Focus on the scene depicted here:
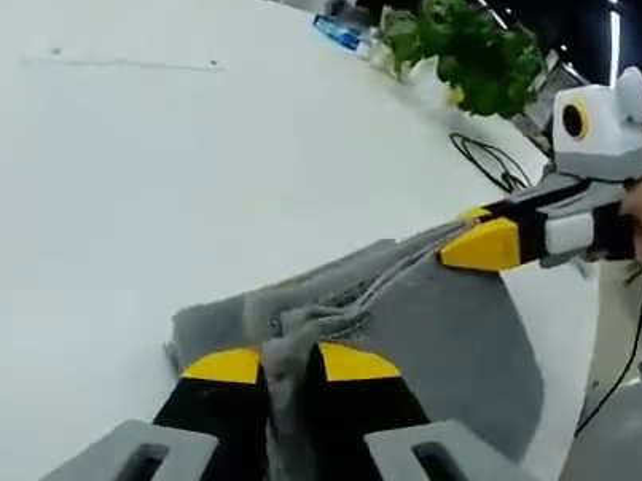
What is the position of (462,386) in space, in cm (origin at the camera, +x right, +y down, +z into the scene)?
(7.1, 7.5, 14.8)

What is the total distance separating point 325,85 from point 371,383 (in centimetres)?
49.3

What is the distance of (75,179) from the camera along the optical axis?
0.577 ft

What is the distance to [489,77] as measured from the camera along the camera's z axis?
556 mm

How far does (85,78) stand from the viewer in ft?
0.782

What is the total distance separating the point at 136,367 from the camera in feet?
0.437

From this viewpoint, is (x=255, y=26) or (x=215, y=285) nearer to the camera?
(x=215, y=285)

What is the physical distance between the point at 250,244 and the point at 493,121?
1237 mm

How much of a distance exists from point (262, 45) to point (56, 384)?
1.852ft

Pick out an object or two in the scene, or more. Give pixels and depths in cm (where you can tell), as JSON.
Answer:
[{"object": "grey towel", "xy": [430, 325], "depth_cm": 16.7}, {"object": "white table", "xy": [15, 174], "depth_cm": 14.9}, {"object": "potted green plant", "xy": [470, 61], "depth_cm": 56.3}, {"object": "black cable", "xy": [488, 153]}]

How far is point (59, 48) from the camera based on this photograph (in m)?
0.247

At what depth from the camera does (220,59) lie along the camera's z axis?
15.41 inches

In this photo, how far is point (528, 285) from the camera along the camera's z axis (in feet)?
1.222

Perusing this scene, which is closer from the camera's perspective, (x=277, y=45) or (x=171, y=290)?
(x=171, y=290)

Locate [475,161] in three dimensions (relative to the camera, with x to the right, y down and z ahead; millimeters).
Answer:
(300, -143, 589)

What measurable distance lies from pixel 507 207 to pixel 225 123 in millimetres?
254

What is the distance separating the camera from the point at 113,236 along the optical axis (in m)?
0.169

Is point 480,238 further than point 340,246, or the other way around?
point 340,246
